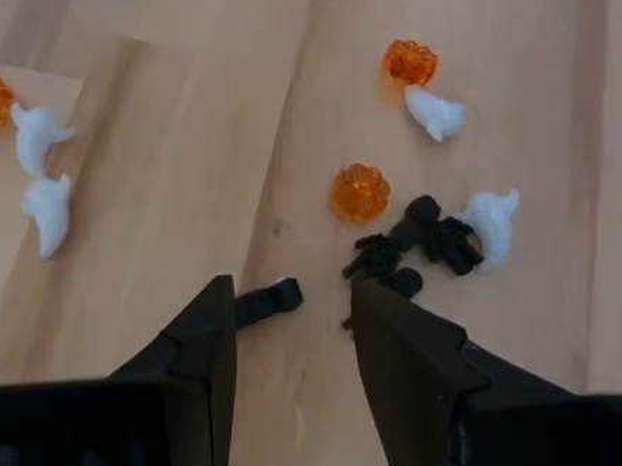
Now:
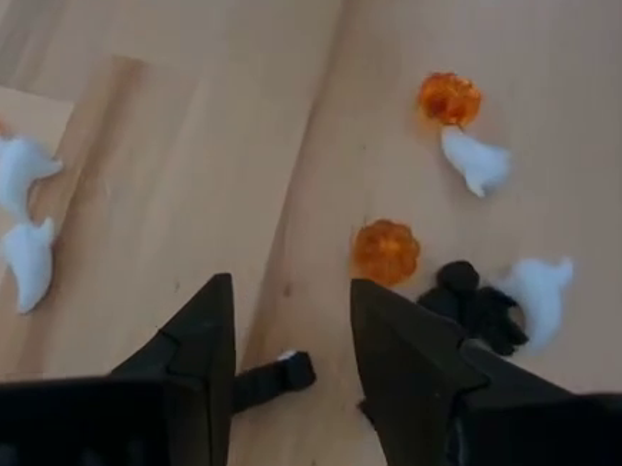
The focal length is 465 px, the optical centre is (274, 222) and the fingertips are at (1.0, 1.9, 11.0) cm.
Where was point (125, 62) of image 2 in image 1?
[127, 43]
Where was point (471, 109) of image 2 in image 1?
[429, 70]
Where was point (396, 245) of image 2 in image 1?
[369, 186]
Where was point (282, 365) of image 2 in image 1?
[274, 289]
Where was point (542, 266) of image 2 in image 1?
[494, 197]
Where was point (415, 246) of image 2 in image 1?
[385, 186]
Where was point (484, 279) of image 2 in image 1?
[444, 211]
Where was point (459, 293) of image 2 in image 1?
[424, 224]
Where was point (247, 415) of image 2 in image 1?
[245, 335]
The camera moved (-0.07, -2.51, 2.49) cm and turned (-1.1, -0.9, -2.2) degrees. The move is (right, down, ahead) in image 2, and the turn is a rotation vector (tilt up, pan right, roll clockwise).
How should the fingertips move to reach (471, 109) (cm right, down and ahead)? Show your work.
Match in image 1: (429, 70)
Lens distortion: small
Without the rotation = (429, 70) rotated by (1.1, 0.9, 2.2) degrees = (444, 65)
Disparity in y = 65 - 109 = -44 px
Pixels from centre = 65 - 222 = -157 px
Depth = (focal length × move down - pixels from centre × move ahead) / disparity = (465 × (-2.51) - (-157) × 2.49) / (-44) = (-1167.15 - (-390.93)) / (-44) = -776.22 / (-44) = 17.6 cm
Right of the camera = (x - centre x) × depth / focal length = (471 - 274) × 17.6 / 465 = 7.5 cm
Down from the camera = (y - centre y) × depth / focal length = (109 - 222) × 17.6 / 465 = -4.3 cm
Offset = (right, down, depth) - fingertips = (7.5, -4.3, 17.6) - (1.0, 1.9, 11.0) = (6.5, -6.2, 6.6) cm
Would closing now pinch that exact spot? no
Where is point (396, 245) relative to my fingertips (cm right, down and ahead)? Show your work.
Match in image 1: (369, 186)
Lens distortion: small
Without the rotation = (369, 186) rotated by (1.1, 0.9, 2.2) degrees = (378, 181)
Disparity in y = 181 - 245 = -64 px
Pixels from centre = 181 - 222 = -41 px
Depth = (focal length × move down - pixels from centre × move ahead) / disparity = (465 × (-2.51) - (-41) × 2.49) / (-64) = (-1167.15 - (-102.09)) / (-64) = -1065.06 / (-64) = 16.6 cm
Right of the camera = (x - centre x) × depth / focal length = (396 - 274) × 16.6 / 465 = 4.4 cm
Down from the camera = (y - centre y) × depth / focal length = (245 - 222) × 16.6 / 465 = 0.8 cm
Offset = (right, down, depth) - fingertips = (4.4, 0.8, 16.6) - (1.0, 1.9, 11.0) = (3.4, -1.1, 5.6) cm
Would closing now pinch that exact spot? no
